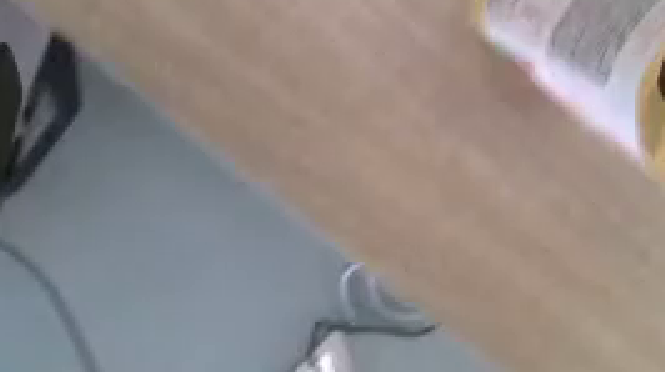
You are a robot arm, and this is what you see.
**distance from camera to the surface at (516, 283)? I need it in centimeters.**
35.9cm

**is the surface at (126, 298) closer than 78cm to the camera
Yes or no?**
no

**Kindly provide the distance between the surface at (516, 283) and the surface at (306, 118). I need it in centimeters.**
11.9cm

